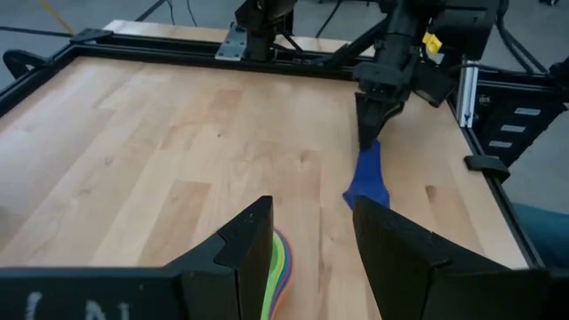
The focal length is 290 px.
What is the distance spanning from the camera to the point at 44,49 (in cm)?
223.5

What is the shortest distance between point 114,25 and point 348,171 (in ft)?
2.044

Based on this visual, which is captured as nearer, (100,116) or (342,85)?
(100,116)

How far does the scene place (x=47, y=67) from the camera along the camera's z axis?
0.504 m

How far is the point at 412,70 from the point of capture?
1.212 ft

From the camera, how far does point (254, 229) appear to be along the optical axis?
0.077 metres

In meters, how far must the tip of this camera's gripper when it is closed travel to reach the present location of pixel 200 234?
0.240

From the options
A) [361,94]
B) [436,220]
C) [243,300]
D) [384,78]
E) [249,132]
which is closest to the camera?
[243,300]

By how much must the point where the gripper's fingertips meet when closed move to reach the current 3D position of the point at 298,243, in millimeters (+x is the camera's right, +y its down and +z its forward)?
(2, 69, 206)

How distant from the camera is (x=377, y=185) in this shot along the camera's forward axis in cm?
37.0

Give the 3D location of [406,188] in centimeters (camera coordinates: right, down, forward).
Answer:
(15.6, 3.4, 37.4)

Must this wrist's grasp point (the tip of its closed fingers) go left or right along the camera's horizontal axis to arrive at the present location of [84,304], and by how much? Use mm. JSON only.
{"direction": "left", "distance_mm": 36}

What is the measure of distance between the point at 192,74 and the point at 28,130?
26.2cm

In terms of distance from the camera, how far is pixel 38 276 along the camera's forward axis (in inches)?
1.41

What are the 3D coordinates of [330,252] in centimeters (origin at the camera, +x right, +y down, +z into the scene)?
(4.7, 9.7, 30.8)

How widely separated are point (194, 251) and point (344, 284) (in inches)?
10.02

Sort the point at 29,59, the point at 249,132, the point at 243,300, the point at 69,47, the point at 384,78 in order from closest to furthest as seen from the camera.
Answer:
1. the point at 243,300
2. the point at 384,78
3. the point at 249,132
4. the point at 29,59
5. the point at 69,47

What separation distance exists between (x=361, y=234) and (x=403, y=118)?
16.84 inches

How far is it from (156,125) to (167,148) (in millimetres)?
55

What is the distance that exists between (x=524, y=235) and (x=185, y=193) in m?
0.409

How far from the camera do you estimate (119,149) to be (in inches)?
15.67

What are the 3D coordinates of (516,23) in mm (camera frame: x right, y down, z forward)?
(2217, -1346, 2756)

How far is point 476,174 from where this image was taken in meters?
0.399

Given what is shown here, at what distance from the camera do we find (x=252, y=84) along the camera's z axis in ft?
1.722

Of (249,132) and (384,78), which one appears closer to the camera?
(384,78)

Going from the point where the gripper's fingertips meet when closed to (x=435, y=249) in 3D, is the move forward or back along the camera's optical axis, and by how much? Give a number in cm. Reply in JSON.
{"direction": "back", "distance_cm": 4.4}

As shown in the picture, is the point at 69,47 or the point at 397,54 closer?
the point at 397,54
